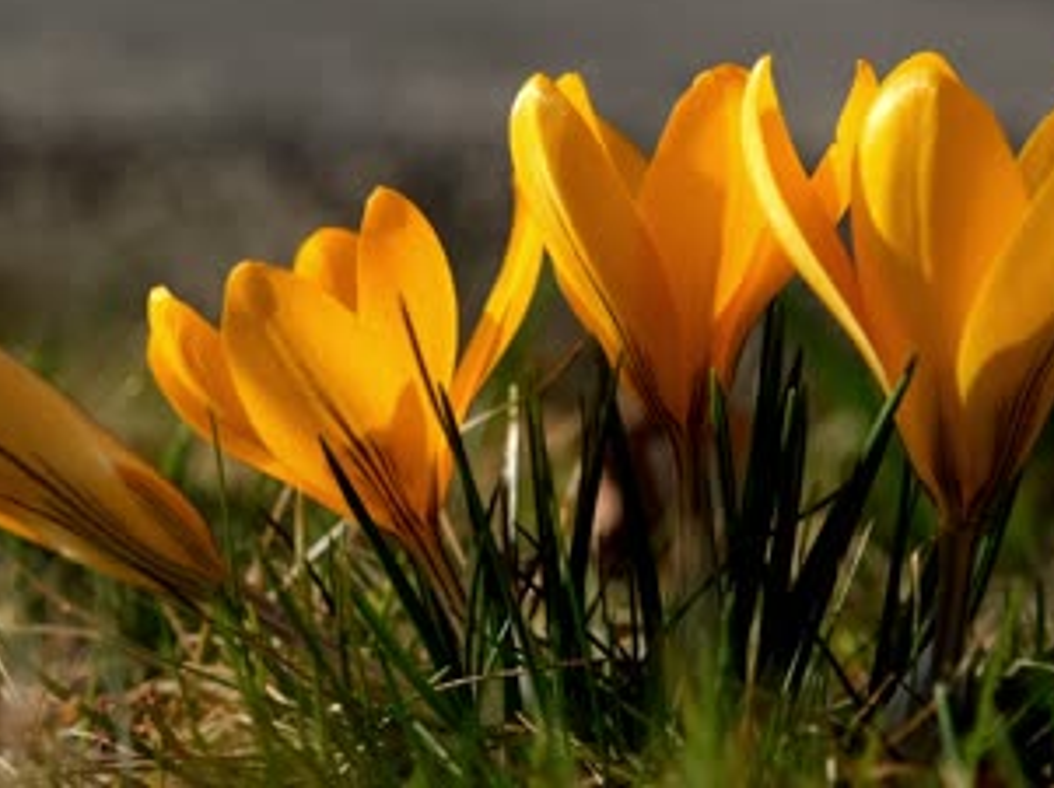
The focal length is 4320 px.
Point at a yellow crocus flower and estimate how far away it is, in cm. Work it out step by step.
Pixel: (964, 250)
Edges: (926, 54), (1010, 481)
Span in the image = √((1010 − 926)² + (481 − 54)²) = 435 px
Physical span ≈ 3.9 cm
Distance from the camera = focal length × physical span ÷ span in the image = 4320 × 3.9 ÷ 435 = 38.7 cm
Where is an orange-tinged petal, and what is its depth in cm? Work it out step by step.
Pixel: (929, 243)
Edges: (929, 54), (943, 509)
Span in the image = √((943 − 929)² + (509 − 54)²) = 455 px
Physical span ≈ 4.0 cm
Distance from the camera = focal length × physical span ÷ span in the image = 4320 × 4.0 ÷ 455 = 38.0 cm
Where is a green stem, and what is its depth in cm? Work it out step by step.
Pixel: (954, 597)
Edges: (947, 681), (961, 523)
Span in the image = √((961 − 947)² + (681 − 523)²) = 159 px
Physical span ≈ 1.4 cm
Distance from the camera = focal length × physical span ÷ span in the image = 4320 × 1.4 ÷ 159 = 38.0 cm
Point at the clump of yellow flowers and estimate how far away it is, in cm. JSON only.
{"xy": [632, 285], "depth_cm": 39.4}
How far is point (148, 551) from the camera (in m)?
0.41
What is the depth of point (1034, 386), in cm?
38.7
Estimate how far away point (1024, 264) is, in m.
0.38
